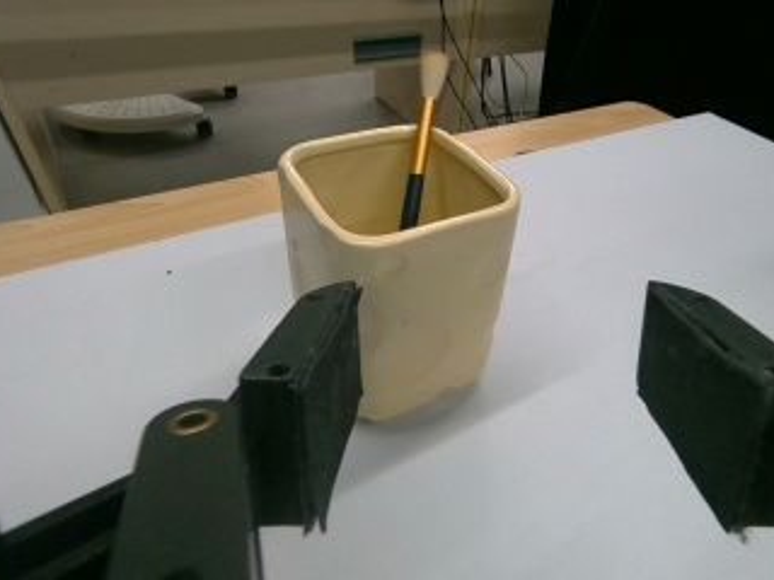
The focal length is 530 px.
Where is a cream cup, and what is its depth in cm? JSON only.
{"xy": [402, 274], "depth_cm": 18.7}
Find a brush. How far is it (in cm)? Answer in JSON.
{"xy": [417, 151], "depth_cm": 24.1}
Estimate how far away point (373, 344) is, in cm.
20.5
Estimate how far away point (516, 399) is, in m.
0.269
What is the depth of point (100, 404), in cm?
24.5
